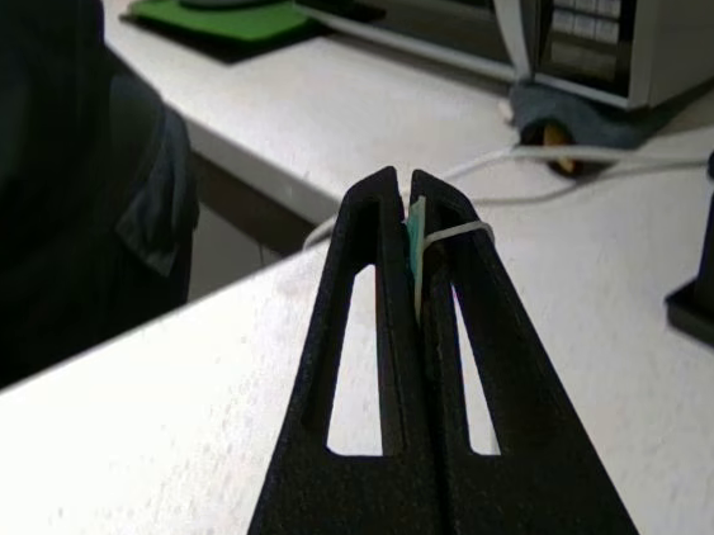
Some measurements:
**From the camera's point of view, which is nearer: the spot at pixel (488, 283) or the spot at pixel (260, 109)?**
The spot at pixel (488, 283).

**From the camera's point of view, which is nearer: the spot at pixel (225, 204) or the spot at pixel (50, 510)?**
The spot at pixel (50, 510).

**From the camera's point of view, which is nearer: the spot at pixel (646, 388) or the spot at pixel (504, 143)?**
The spot at pixel (646, 388).

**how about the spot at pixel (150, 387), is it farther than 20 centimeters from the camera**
Yes.

